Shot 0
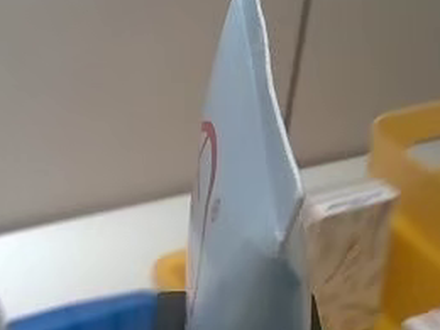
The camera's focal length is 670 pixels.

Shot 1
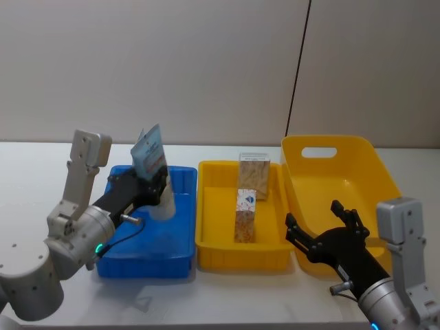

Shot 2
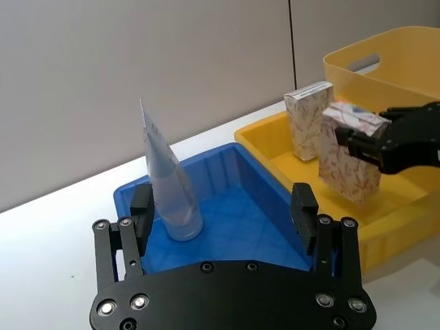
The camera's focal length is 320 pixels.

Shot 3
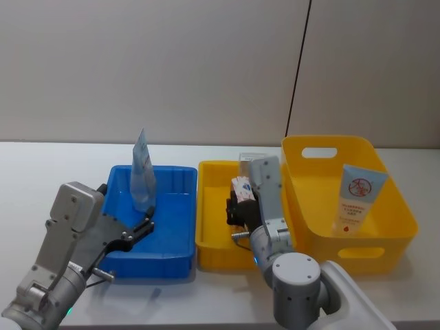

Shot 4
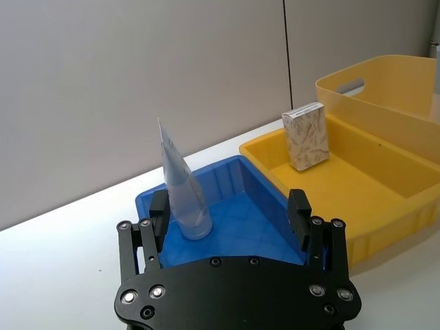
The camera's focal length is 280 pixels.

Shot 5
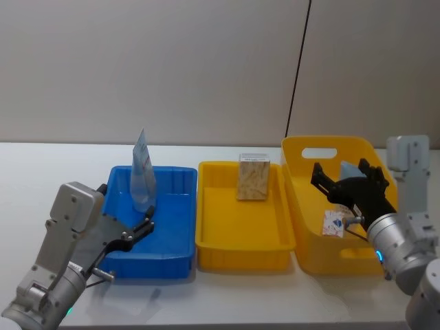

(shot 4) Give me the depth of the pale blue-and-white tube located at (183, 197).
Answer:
35.4 cm or so.
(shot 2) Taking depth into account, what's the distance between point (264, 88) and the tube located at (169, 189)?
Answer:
That's roughly 38.3 cm.
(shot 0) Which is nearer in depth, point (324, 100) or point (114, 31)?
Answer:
It looks like point (114, 31) is nearer.
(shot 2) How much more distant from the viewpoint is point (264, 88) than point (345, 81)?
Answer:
Depth difference is 18.6 cm.
